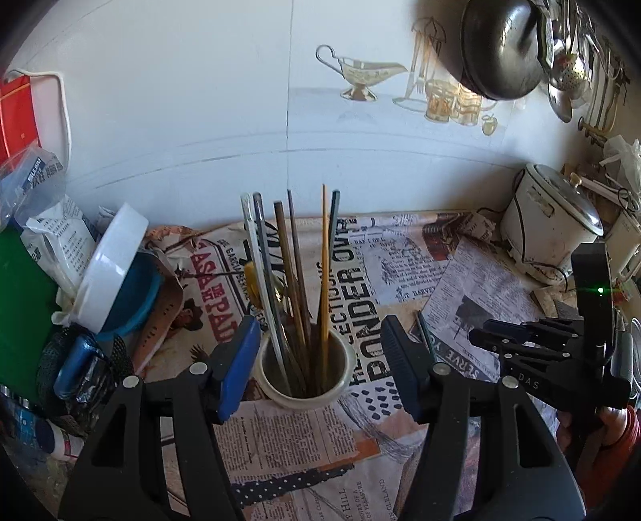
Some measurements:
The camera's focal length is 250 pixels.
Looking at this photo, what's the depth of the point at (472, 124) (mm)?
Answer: about 340 millimeters
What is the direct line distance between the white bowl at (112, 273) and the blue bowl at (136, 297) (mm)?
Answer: about 93 millimeters
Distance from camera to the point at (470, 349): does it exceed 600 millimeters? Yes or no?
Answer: no
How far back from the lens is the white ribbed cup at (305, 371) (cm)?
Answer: about 24.0 centimeters
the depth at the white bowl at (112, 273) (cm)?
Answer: about 19.5 centimeters
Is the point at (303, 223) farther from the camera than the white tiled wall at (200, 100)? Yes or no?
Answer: yes
